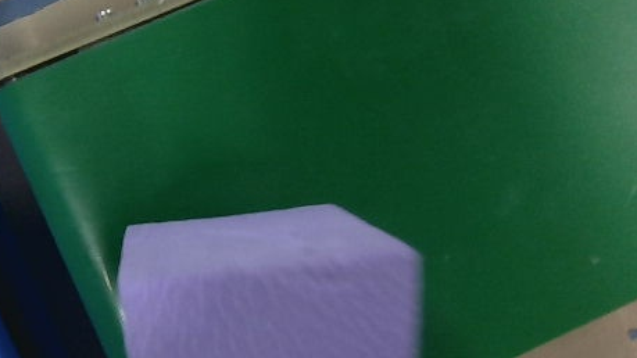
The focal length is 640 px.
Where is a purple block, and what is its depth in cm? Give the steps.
Position in the image: (271, 322)
Edge pixels: (128, 353), (415, 353)
Size in pixels = 415 − 128 = 287 px
Actual size ≈ 6.5 cm
Distance from the camera = focal length × actual size ÷ size in pixels = 640 × 6.5 ÷ 287 = 14.5 cm
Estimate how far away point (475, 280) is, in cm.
21.1
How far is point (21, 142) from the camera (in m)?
0.20
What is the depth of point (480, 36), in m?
0.21
